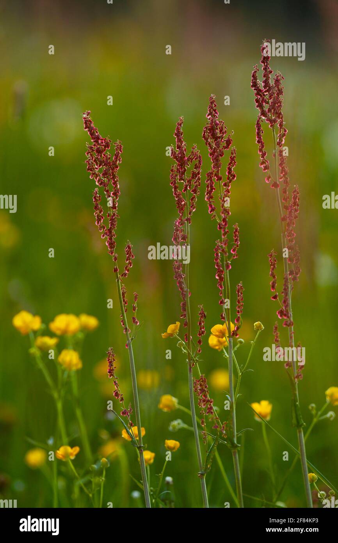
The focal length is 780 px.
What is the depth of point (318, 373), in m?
0.894
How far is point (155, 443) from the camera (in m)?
0.841
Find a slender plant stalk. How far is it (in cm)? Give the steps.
Location: (290, 340)
Opposite edges: (274, 131), (310, 505)
Apparent size = √((310 − 274)² + (505 − 131)²) = 376 px
Actual size ≈ 33.0 cm
Distance = focal length × actual size / apparent size = 780 × 33.0 / 376 = 68.5 cm
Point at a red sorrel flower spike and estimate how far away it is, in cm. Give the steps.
Location: (104, 179)
Opposite edges: (89, 111), (115, 271)
Apparent size = √((115 − 89)² + (271 − 111)²) = 162 px
Actual size ≈ 14.7 cm
Distance = focal length × actual size / apparent size = 780 × 14.7 / 162 = 70.8 cm
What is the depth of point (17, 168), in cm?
96.0
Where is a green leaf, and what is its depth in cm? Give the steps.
Location: (127, 429)
Opposite edges: (112, 409), (137, 445)
Apparent size = √((137 − 112)² + (445 − 409)²) = 44 px
Actual size ≈ 3.9 cm
Distance = focal length × actual size / apparent size = 780 × 3.9 / 44 = 69.1 cm
